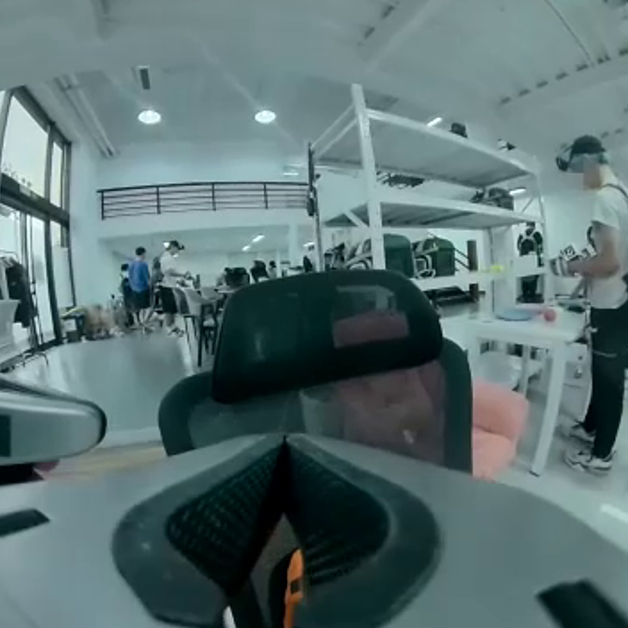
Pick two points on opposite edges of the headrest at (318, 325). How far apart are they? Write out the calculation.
Actual size ~ 16.6 cm
Edge pixels: (309, 276), (330, 381)
Size in the image = sqrt((330 - 309)**2 + (381 - 276)**2) = 107 px
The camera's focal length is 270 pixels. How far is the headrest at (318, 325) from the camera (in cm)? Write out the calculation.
Depth = focal length * actual size / size in the image = 270 * 16.6 / 107 = 41.9 cm
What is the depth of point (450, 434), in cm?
40.7
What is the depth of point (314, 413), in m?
0.408
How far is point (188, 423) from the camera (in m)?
0.369
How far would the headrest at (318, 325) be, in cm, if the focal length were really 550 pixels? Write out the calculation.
Depth = focal length * actual size / size in the image = 550 * 16.6 / 107 = 85.3 cm
